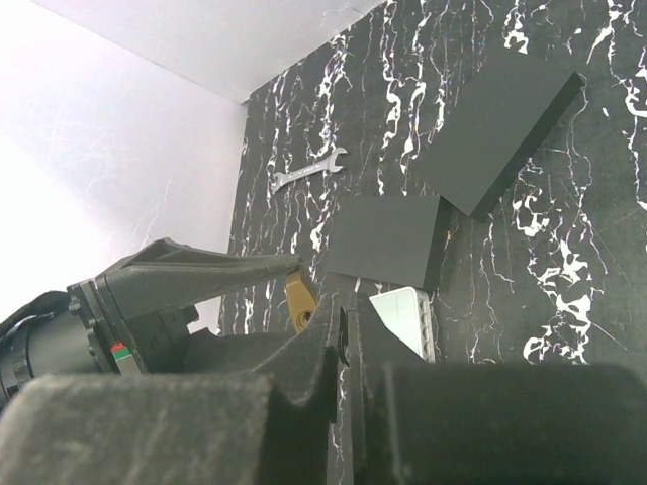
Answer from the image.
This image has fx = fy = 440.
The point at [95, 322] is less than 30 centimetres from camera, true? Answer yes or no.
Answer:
Yes
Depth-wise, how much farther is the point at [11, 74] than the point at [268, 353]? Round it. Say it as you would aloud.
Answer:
Forty-eight centimetres
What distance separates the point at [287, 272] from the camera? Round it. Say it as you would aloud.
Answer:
Twenty centimetres
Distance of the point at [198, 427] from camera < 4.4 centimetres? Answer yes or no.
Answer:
Yes
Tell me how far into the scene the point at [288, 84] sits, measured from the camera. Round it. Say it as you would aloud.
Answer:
Eighty-one centimetres
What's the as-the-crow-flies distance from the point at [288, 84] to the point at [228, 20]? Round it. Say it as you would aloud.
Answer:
Fourteen centimetres
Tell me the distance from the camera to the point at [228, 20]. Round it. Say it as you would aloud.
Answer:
Seventy-four centimetres
